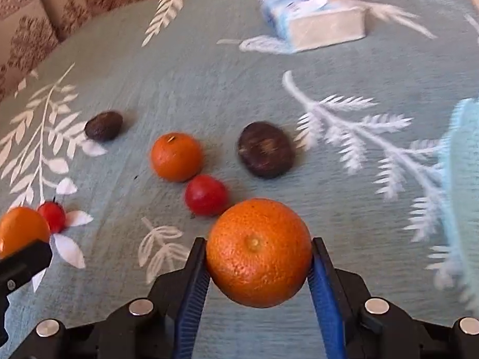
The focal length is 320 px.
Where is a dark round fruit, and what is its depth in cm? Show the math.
Pixel: (263, 147)
Opposite edges: (250, 123), (280, 175)
Size in pixels = √((280 − 250)² + (175 − 123)²) = 60 px
True size ≈ 4.2 cm
Depth = focal length × true size ÷ size in pixels = 320 × 4.2 ÷ 60 = 22.4 cm
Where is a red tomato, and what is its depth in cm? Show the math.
Pixel: (206, 194)
Opposite edges: (184, 195), (228, 195)
Size in pixels = 228 − 184 = 44 px
True size ≈ 2.9 cm
Depth = focal length × true size ÷ size in pixels = 320 × 2.9 ÷ 44 = 21.1 cm
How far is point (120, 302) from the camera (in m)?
0.177
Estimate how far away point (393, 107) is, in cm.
25.2
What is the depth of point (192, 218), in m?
0.214
